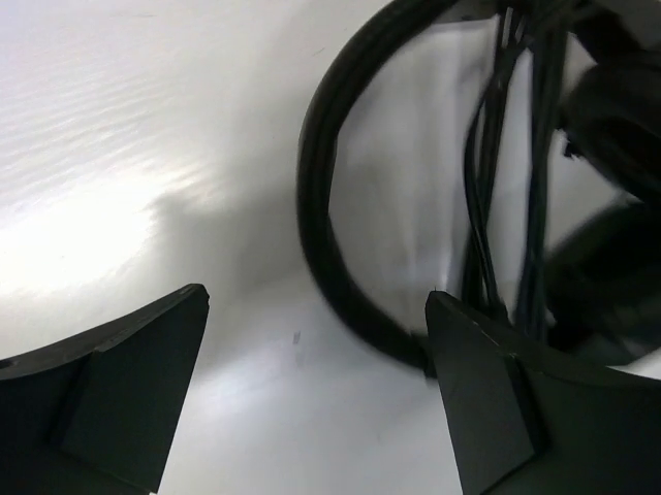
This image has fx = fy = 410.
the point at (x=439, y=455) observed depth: 212 millimeters
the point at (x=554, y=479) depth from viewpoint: 69 millimeters
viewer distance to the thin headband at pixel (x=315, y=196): 158 millimeters
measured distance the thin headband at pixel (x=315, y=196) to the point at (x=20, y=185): 112 millimeters
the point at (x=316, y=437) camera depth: 196 millimeters
